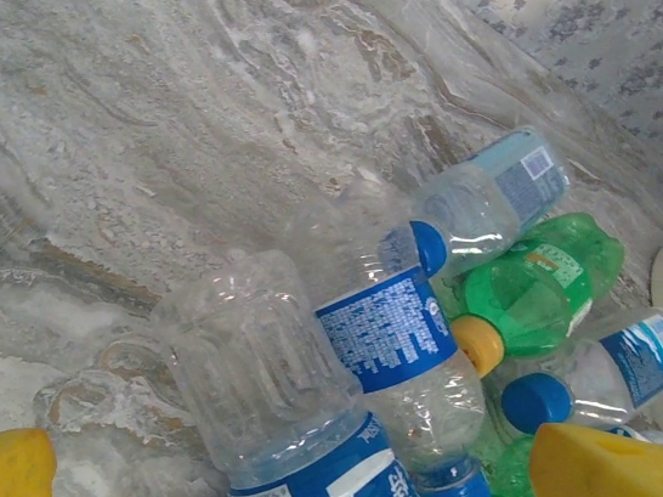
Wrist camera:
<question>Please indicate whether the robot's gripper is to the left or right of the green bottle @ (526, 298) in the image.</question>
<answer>left</answer>
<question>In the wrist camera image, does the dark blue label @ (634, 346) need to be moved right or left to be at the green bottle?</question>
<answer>left</answer>
